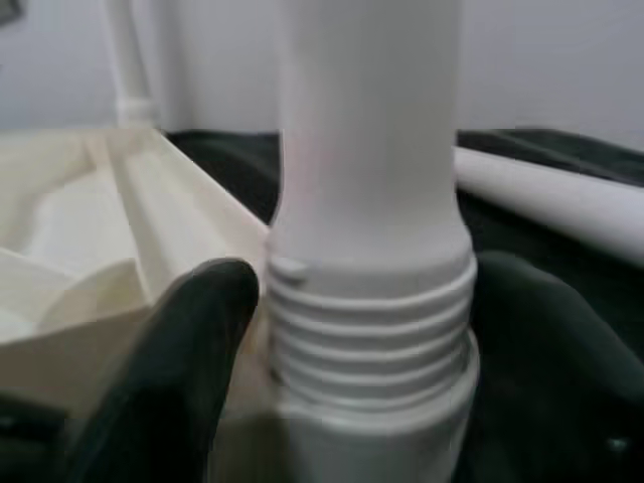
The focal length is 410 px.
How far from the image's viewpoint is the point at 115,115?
1.937 feet

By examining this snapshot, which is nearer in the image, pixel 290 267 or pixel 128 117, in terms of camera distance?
pixel 290 267

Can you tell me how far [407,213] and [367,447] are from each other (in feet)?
0.138

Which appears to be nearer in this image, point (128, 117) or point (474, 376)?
point (474, 376)

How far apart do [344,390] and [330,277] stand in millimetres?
21

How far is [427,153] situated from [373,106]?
0.038 feet

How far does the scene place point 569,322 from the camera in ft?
0.211

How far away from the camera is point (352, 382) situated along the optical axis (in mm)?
71

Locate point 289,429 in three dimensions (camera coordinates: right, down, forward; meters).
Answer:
(-0.006, 0.036, 0.076)

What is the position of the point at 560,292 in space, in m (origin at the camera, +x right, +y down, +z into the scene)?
(0.042, 0.010, 0.071)

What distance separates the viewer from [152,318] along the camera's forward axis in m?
0.068

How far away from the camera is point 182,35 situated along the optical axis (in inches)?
21.77

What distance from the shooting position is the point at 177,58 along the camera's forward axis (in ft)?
1.763

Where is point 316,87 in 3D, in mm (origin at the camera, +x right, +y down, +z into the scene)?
(-1, -23, 63)

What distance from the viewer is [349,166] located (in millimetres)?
65

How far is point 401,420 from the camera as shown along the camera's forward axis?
0.236 ft

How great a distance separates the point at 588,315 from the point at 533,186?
0.642ft

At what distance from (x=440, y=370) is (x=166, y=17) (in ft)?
1.846

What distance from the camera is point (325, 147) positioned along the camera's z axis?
0.213ft

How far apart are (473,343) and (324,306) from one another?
3.2cm

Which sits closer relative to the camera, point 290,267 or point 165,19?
point 290,267
